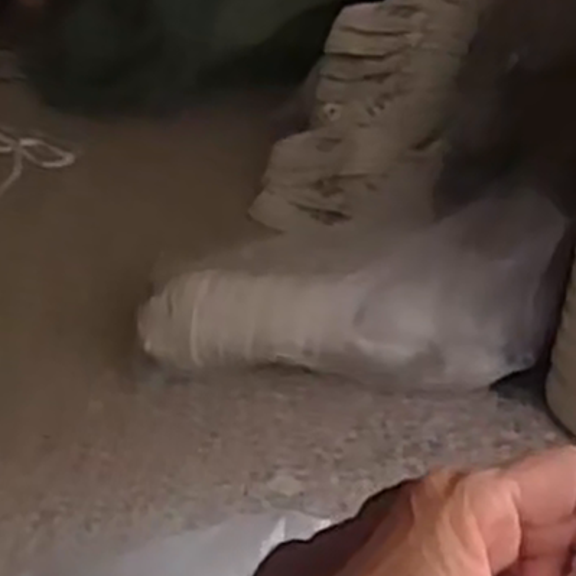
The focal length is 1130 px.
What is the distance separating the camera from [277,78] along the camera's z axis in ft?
6.211

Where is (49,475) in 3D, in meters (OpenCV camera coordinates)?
(-0.247, 0.194, 1.187)

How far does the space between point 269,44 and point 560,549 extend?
5.269 ft

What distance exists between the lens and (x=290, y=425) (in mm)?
1291

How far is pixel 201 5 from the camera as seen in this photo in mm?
1938

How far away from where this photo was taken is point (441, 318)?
4.290 feet

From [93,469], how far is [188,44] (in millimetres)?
958

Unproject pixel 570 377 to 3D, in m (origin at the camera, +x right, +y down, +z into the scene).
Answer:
(0.313, 0.098, 1.265)

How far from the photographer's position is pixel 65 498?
3.814ft

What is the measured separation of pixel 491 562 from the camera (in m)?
0.351

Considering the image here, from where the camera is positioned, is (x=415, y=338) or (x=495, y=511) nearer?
(x=495, y=511)

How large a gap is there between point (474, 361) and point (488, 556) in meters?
0.983

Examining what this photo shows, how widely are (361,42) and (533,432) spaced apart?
70.5 centimetres

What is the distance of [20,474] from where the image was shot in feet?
3.882

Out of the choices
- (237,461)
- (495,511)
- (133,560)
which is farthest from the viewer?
(237,461)

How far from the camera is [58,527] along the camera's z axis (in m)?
1.128

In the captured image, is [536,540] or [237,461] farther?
[237,461]

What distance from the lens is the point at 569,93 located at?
4.235 ft

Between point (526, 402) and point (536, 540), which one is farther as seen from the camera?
point (526, 402)

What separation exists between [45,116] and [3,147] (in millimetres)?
133

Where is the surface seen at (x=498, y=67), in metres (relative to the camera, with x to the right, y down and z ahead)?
(0.332, -0.348, 1.758)

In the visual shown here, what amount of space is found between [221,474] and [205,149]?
754mm

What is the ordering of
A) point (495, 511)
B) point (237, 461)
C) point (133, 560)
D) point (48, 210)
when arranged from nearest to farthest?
point (495, 511), point (133, 560), point (237, 461), point (48, 210)
